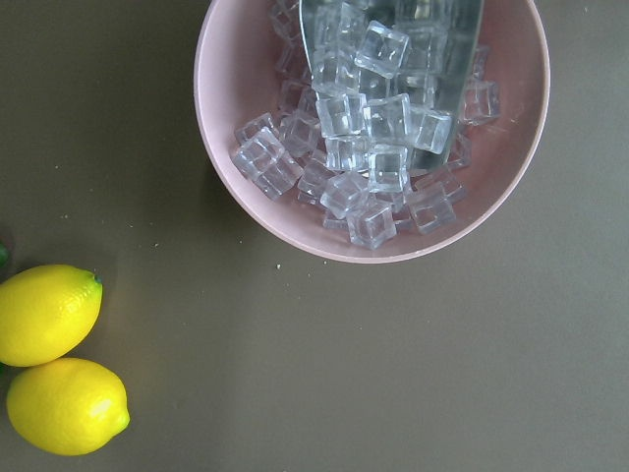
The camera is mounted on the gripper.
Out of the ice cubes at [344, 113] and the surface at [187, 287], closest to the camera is the ice cubes at [344, 113].
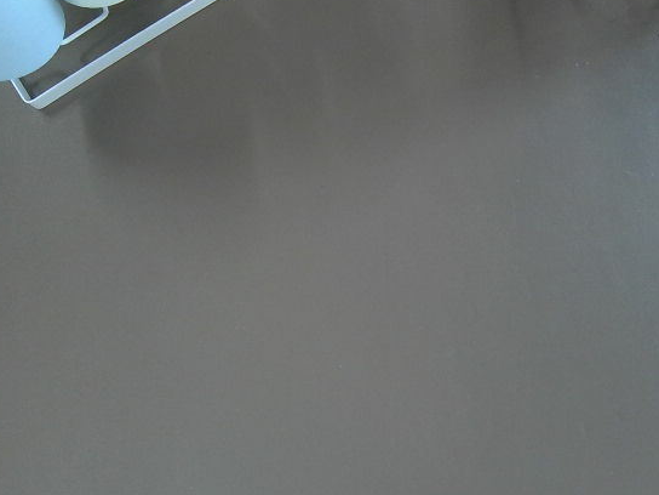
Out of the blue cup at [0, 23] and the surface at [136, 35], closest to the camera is the blue cup at [0, 23].
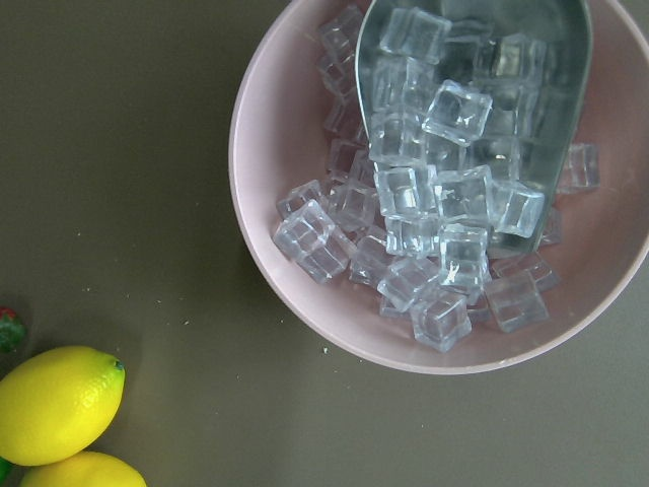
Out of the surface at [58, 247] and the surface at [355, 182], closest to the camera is the surface at [355, 182].
